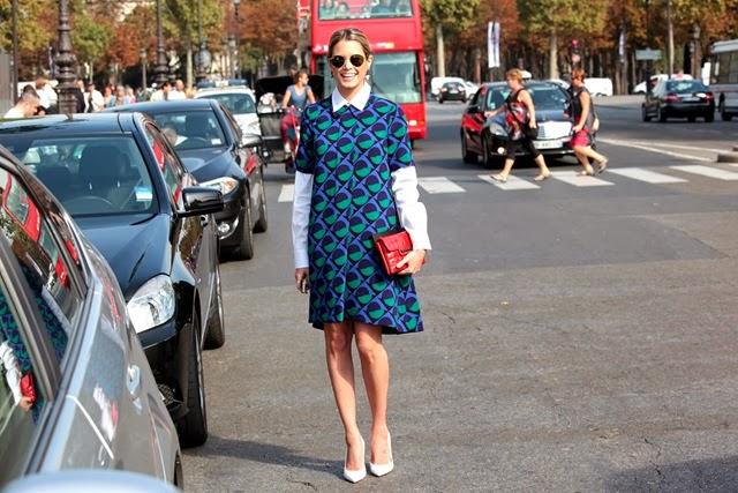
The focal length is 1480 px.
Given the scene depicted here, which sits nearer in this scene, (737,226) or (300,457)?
(300,457)

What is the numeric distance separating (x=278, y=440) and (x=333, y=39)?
1.96 metres

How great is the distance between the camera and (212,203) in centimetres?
799

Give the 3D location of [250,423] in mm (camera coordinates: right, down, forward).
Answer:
(-579, 864, 7262)

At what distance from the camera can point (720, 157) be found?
82.6ft

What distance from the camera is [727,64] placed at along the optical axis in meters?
53.4

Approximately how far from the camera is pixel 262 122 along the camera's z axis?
2862 centimetres

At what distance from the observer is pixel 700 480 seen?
594 cm

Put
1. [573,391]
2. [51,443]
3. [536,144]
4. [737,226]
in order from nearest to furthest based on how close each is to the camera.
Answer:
[51,443] → [573,391] → [737,226] → [536,144]

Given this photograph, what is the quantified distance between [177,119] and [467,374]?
25.3ft

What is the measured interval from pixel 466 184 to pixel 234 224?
31.9 feet

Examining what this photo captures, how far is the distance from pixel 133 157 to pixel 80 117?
62 centimetres

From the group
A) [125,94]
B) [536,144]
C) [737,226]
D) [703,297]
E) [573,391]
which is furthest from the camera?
[125,94]

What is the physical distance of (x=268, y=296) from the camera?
11719 mm

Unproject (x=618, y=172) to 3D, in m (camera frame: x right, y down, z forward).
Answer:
(3.96, -1.17, 23.53)

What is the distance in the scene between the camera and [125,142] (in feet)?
28.0

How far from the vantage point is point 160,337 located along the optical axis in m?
6.16

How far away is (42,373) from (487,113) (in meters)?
24.6

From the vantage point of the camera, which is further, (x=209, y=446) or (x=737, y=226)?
(x=737, y=226)

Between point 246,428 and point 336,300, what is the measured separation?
1.42 metres

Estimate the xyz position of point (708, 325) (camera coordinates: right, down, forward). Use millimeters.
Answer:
(2184, 504, 9539)

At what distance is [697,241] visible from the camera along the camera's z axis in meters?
14.0

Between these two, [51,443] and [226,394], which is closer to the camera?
[51,443]
